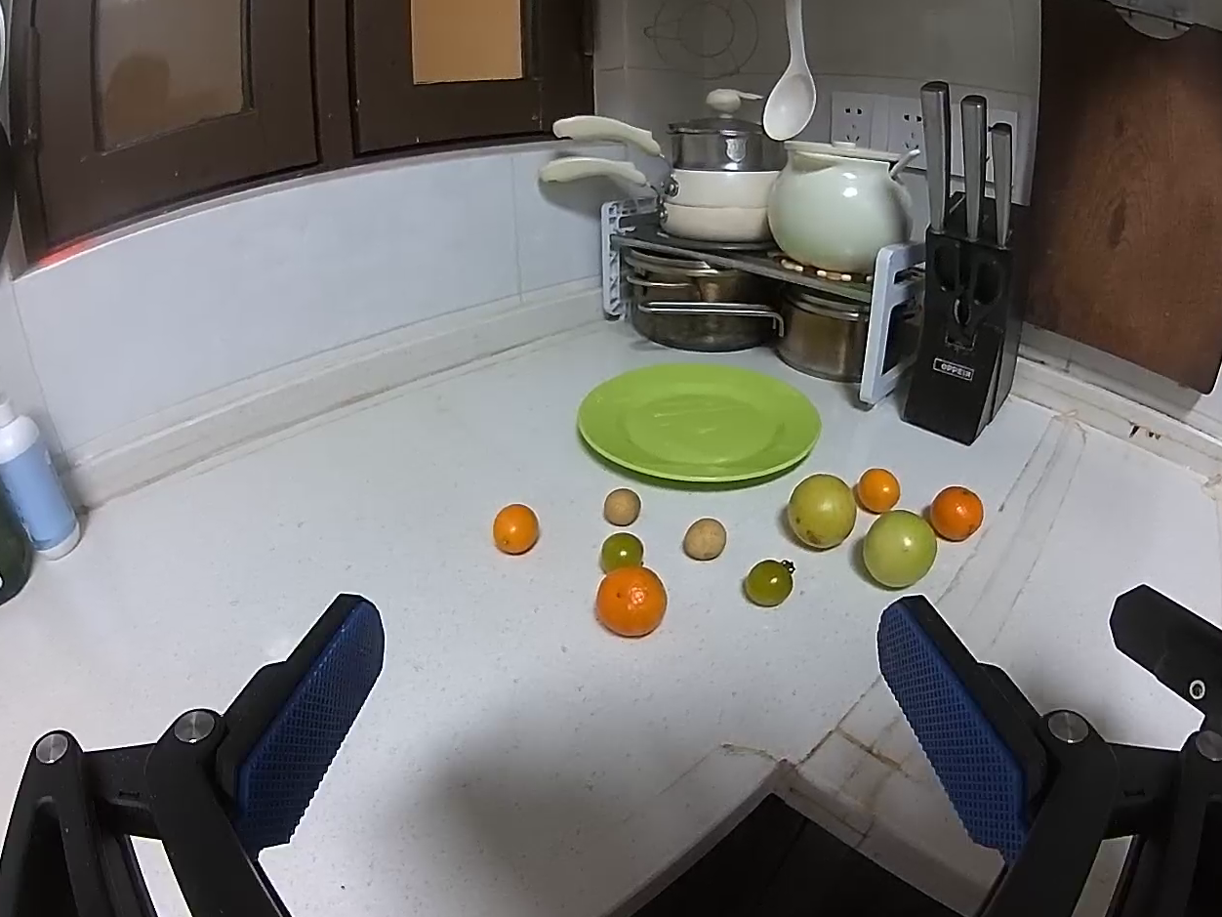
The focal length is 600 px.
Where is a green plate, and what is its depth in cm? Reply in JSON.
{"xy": [694, 424], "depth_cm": 56.0}
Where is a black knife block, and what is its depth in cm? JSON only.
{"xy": [970, 332], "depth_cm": 48.8}
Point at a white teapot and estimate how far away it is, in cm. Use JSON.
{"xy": [840, 204], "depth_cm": 52.4}
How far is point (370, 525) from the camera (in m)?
0.432
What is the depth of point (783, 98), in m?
0.617
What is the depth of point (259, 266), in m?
0.511
